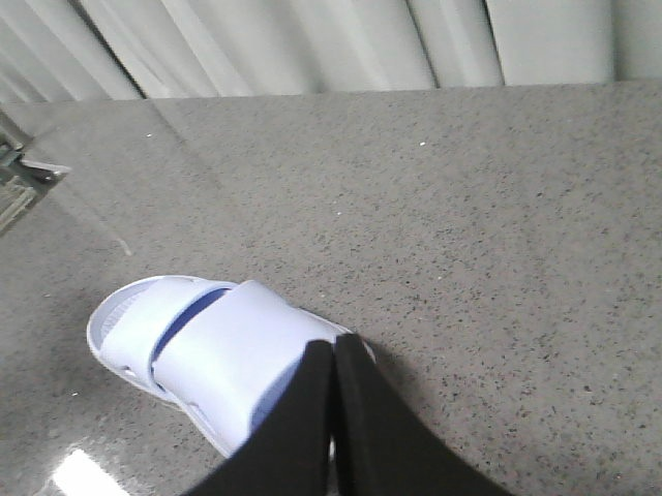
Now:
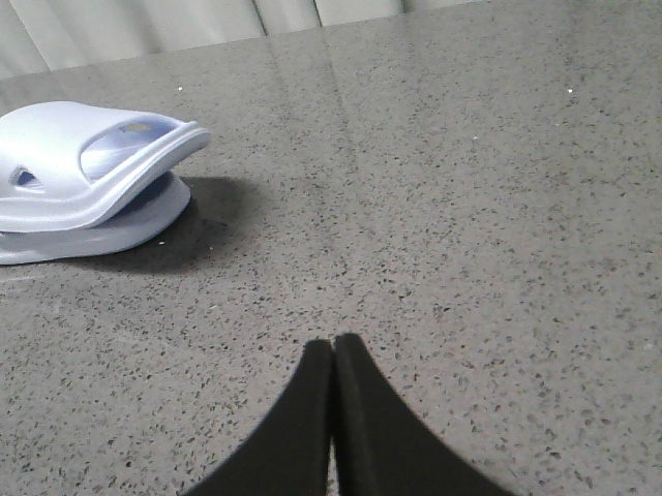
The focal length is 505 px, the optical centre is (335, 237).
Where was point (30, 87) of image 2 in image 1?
[203, 117]
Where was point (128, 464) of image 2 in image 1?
out of view
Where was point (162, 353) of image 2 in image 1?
out of view
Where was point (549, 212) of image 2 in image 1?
out of view
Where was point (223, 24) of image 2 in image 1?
[390, 70]
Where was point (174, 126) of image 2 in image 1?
hidden
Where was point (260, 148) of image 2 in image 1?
[421, 300]
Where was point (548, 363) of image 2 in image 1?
out of view
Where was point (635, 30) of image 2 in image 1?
out of view
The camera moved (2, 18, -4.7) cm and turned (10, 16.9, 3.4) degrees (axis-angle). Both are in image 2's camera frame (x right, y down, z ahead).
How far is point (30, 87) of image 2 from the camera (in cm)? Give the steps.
Match in image 1: (203, 117)
Lens distortion: small
Without the rotation = (203, 117) rotated by (-10, -16.9, -3.4) degrees = (26, 212)
Disparity in y = 212 - 87 = 125 px
Pixels from centre = 212 - 237 = -25 px
Depth = (focal length × move down - pixels from centre × move ahead) / disparity = (505 × 18 - (-25) × (-4.7)) / 125 = (9090 - 117.5) / 125 = 8972.5 / 125 = 71.8 cm
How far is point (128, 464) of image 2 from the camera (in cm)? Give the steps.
Match in image 1: out of view, so can't triangulate
Estimated depth ≈ 21.7 cm
